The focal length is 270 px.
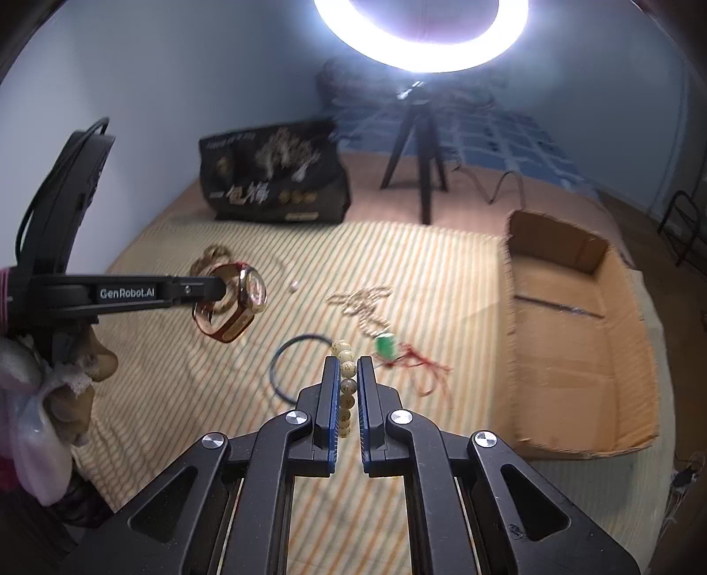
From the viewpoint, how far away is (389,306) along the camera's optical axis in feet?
0.91

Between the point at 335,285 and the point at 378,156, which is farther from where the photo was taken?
the point at 378,156

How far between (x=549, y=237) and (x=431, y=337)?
0.21m

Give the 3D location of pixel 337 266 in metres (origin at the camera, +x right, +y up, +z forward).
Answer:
(-0.012, 0.032, 0.320)

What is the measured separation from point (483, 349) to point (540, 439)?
0.10 meters

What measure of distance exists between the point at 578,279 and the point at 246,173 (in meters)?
0.48

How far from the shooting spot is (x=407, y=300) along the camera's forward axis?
27.9cm

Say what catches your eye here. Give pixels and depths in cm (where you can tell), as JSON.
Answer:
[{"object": "cream bead bracelet", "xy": [345, 354]}, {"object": "blue bangle", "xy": [287, 358]}, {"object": "open cardboard box", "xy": [575, 336], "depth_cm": 21.5}, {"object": "ring-light tripod", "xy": [423, 140]}, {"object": "pearl strand", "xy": [363, 305]}]

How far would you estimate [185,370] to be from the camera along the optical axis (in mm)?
248

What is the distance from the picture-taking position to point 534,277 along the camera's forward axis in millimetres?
270

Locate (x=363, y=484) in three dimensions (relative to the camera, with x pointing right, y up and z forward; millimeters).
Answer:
(12, -145, 171)

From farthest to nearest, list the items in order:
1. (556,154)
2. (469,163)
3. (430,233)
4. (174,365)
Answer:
(556,154), (469,163), (430,233), (174,365)

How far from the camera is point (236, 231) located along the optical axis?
38.9 cm

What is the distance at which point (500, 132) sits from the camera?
70.4 cm

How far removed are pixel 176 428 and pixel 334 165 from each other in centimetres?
35.1

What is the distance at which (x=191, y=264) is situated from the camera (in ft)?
1.16

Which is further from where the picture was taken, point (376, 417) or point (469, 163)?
point (469, 163)

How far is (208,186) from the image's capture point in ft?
1.22
